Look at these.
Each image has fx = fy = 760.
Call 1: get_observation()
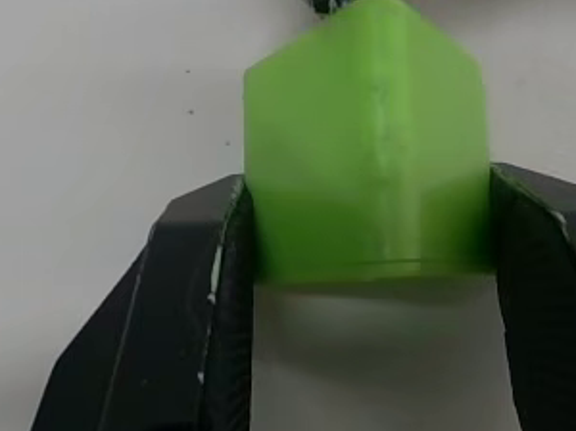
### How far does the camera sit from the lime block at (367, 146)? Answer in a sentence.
The depth of the lime block at (367, 146) is 8 centimetres.

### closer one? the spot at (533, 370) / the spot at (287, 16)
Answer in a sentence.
The spot at (533, 370) and the spot at (287, 16) differ in depth, and the closer of them is the spot at (533, 370).

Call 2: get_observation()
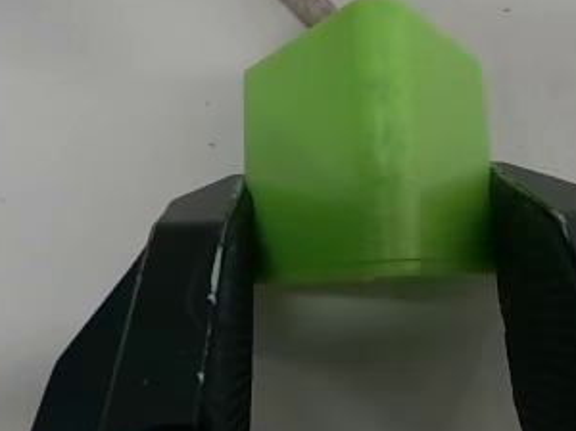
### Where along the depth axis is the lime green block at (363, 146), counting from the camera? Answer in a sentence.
The camera is separated from the lime green block at (363, 146) by 8 centimetres.

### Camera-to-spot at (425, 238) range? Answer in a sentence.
From the lens, the spot at (425, 238) is about 8 centimetres away.

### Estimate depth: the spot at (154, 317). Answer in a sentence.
The distance from the camera to the spot at (154, 317) comes out to 7 centimetres.

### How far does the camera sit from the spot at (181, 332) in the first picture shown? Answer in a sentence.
Relative to the camera, the spot at (181, 332) in the first picture shown sits at a depth of 7 centimetres.

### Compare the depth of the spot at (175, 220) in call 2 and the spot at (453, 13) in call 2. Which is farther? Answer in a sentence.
Looking at the spot at (175, 220) in call 2 and the spot at (453, 13) in call 2, the one further back is the spot at (453, 13) in call 2.

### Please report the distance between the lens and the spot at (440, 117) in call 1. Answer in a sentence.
The spot at (440, 117) in call 1 appears at a camera distance of 8 centimetres.

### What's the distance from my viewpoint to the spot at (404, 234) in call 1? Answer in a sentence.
The range from the camera to the spot at (404, 234) in call 1 is 7 centimetres.

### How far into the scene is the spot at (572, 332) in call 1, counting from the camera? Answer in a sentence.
From the lens, the spot at (572, 332) in call 1 is about 7 centimetres away.

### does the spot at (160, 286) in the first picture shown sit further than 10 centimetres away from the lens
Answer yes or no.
No.

